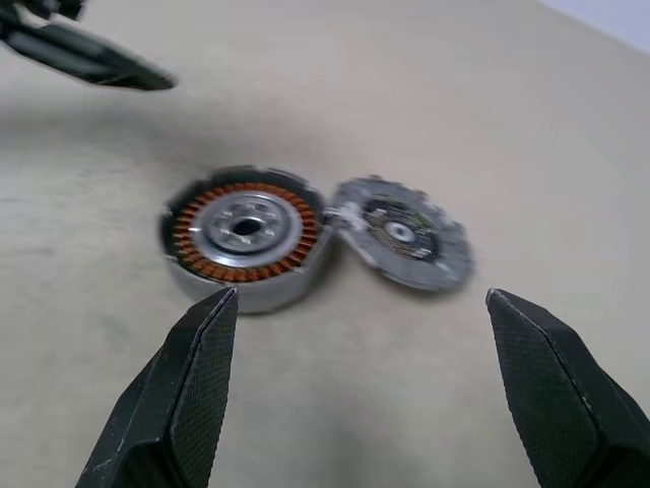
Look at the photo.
| farther object (the spot at pixel (207, 388) | the spot at pixel (389, 316)) | The spot at pixel (389, 316) |
| camera depth of the spot at pixel (360, 444) | 0.158 metres |
| straight-line distance the spot at pixel (360, 444) to the spot at pixel (129, 75) | 0.212 metres |
| estimated depth of the spot at pixel (218, 351) | 0.087 metres |
| farther item, the spot at pixel (169, 430) vs the spot at pixel (87, 294) | The spot at pixel (87, 294) |
| sensor-to-spot at pixel (129, 75) distance | 0.211 metres |
| the spot at pixel (169, 430) to the spot at pixel (207, 388) straight line | 0.016 metres |
